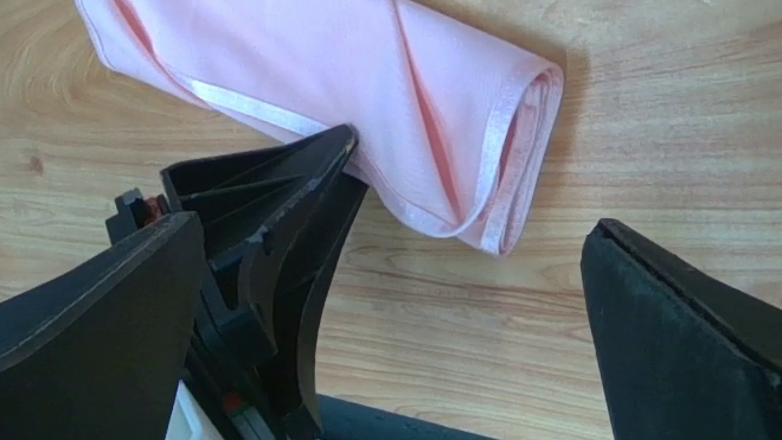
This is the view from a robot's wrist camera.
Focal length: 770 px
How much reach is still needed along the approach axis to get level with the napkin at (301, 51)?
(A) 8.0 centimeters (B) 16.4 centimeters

(B)

